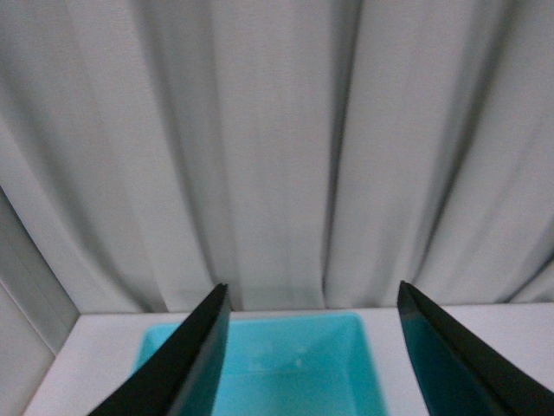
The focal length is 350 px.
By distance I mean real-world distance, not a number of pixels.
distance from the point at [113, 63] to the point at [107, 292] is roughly 0.327m
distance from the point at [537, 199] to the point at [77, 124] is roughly 0.479m
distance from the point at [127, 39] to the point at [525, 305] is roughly 0.612m
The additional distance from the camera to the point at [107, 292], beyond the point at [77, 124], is 0.154m.
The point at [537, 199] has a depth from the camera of 0.369m.
